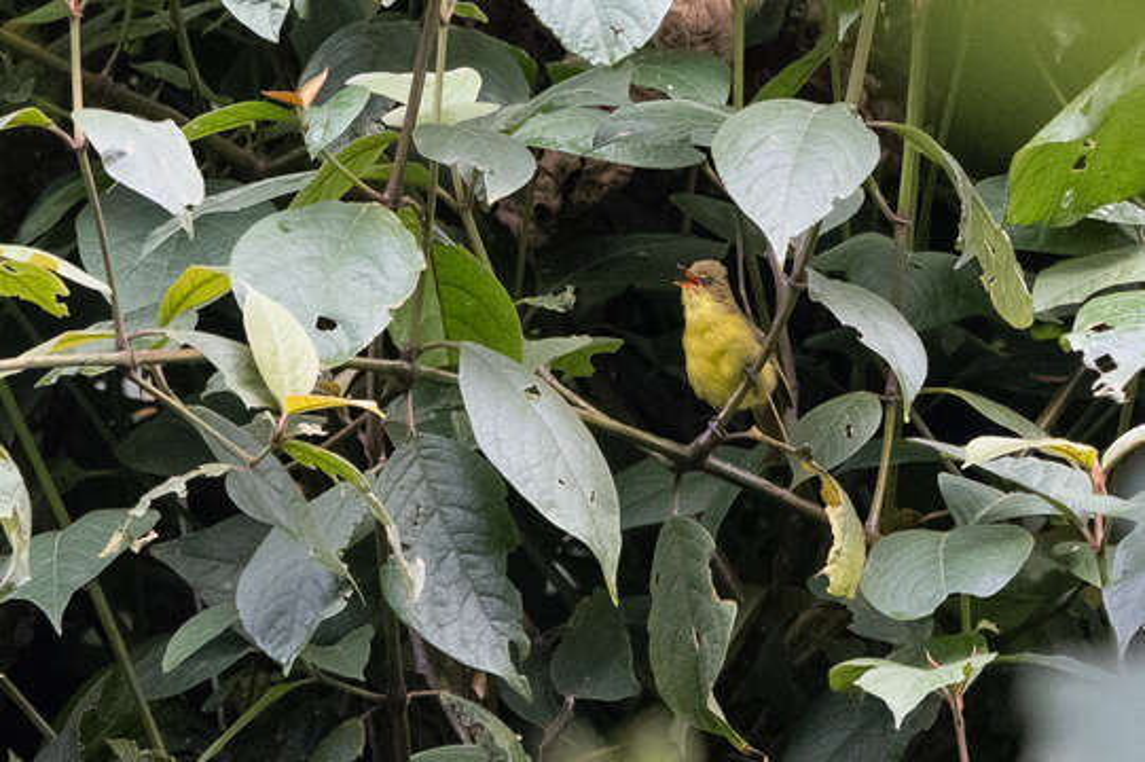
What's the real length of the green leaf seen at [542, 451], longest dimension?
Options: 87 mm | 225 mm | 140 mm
140 mm

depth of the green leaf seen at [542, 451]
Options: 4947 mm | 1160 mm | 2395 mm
1160 mm

